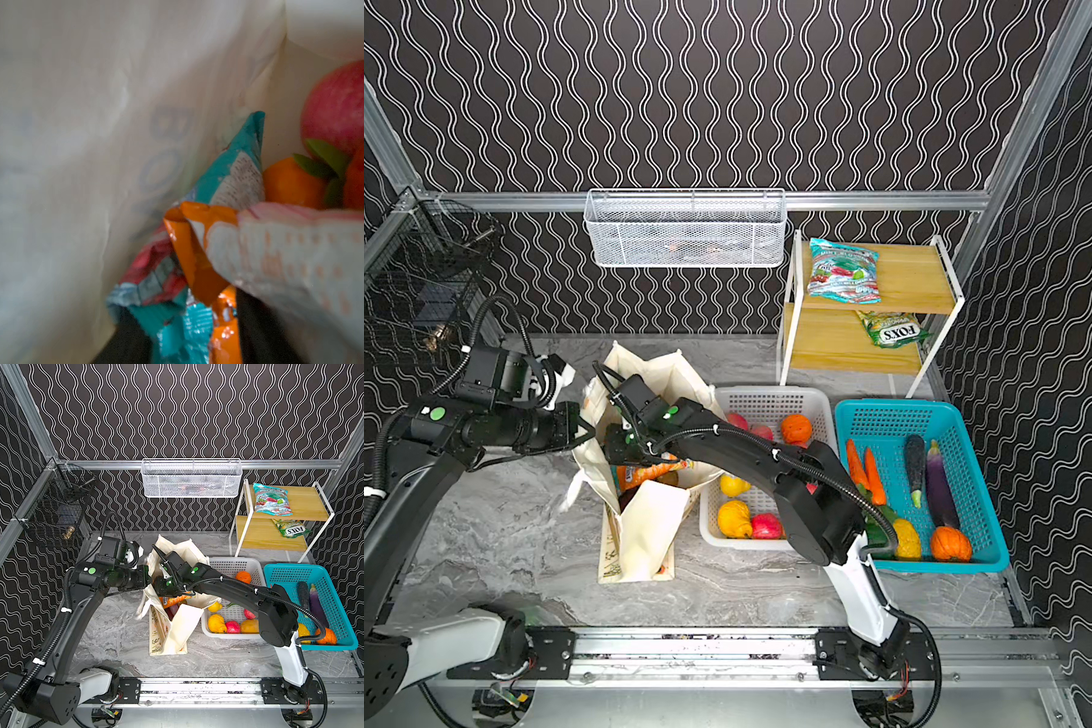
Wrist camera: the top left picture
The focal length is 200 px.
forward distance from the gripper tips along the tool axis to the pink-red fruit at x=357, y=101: 36 millimeters
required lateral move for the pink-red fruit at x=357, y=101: right
